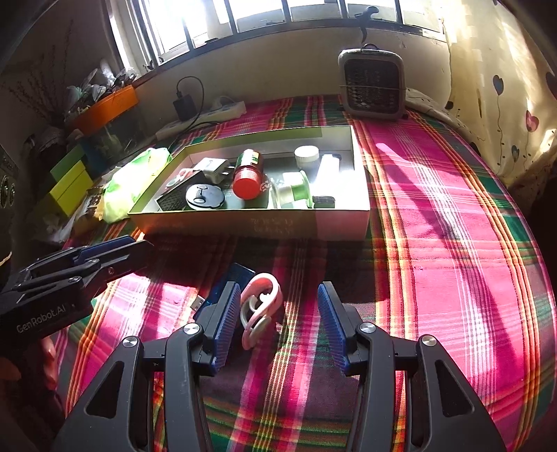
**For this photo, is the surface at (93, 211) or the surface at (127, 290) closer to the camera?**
The surface at (127, 290)

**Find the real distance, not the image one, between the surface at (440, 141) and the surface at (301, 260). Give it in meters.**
0.308 meters

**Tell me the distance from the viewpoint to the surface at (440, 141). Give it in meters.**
0.245 meters

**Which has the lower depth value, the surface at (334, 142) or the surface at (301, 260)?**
The surface at (301, 260)

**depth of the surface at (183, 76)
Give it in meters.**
0.456 meters

